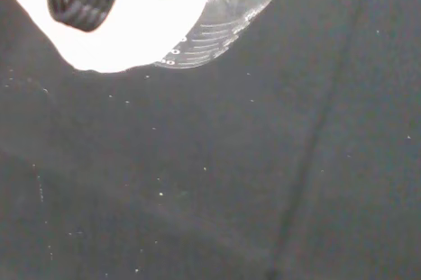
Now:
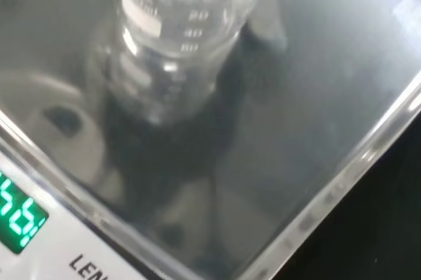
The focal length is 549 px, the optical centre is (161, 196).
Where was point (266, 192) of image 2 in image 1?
out of view
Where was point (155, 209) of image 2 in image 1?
out of view
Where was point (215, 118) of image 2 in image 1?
out of view
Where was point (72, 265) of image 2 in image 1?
out of view
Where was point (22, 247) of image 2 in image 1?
out of view
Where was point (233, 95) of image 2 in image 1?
out of view
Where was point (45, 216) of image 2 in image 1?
out of view
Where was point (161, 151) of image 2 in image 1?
out of view
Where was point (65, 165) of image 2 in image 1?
out of view
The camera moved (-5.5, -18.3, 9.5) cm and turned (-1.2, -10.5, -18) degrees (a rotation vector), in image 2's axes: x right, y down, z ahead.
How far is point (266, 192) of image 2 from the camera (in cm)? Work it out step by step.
In image 1: out of view, so can't triangulate
Depth by eye ≈ 19.7 cm
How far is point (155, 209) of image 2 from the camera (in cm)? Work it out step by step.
In image 1: out of view, so can't triangulate
Depth by eye ≈ 19.2 cm
